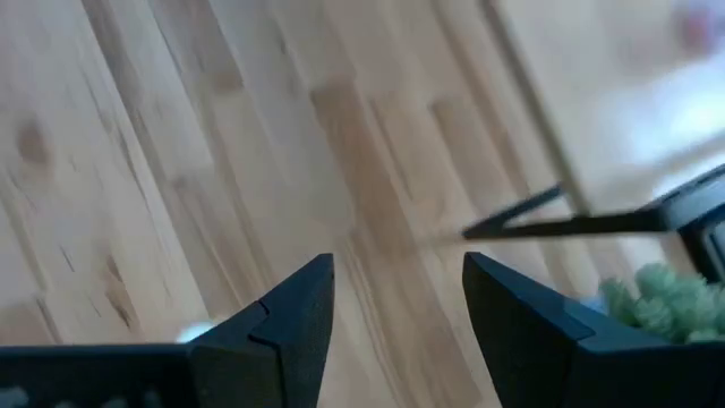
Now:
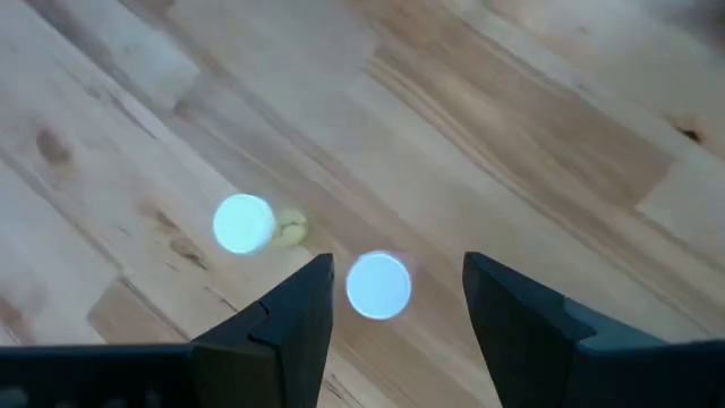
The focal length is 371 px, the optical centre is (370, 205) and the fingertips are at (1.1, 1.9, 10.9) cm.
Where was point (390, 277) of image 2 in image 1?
out of view
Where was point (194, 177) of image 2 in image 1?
[159, 245]
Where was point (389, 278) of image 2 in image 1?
out of view
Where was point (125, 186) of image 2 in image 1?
[90, 220]
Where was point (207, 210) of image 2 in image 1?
[157, 278]
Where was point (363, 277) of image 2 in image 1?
out of view
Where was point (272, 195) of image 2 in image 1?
[217, 293]
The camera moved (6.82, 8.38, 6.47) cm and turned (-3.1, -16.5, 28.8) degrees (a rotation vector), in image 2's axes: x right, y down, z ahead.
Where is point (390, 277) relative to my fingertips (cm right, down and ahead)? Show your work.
In image 1: out of view, so can't triangulate
Estimated depth ≈ 14.8 cm
Right of the camera = (x - centre x) · depth / focal length = (390 - 370) · 14.8 / 371 = 0.8 cm
Down from the camera = (y - centre y) · depth / focal length = (277 - 205) · 14.8 / 371 = 2.9 cm
Offset = (right, down, depth) - fingertips = (0.8, 2.9, 14.8) - (1.1, 1.9, 10.9) = (-0.3, 1.0, 3.9) cm
Between the fingers? no
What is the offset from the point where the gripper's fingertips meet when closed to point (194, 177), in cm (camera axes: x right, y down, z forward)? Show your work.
In image 1: (159, 245)
Lens distortion: small
Without the rotation = (159, 245) rotated by (3.1, 16.5, -28.8) degrees = (315, 284)
Disparity in x = 315 - 194 = 121 px
Pixels from centre = 315 - 370 = -55 px
Depth = (focal length · move right - pixels from centre · move ahead) / disparity = (371 · 6.82 - (-55) · 6.47) / 121 = (2530.22 - (-355.85)) / 121 = 2886.07 / 121 = 23.9 cm
Right of the camera ≈ -11.5 cm
Down from the camera ≈ -1.8 cm
Offset = (right, down, depth) - fingertips = (-11.5, -1.8, 23.9) - (1.1, 1.9, 10.9) = (-12.6, -3.7, 13.0) cm
Between the fingers? no
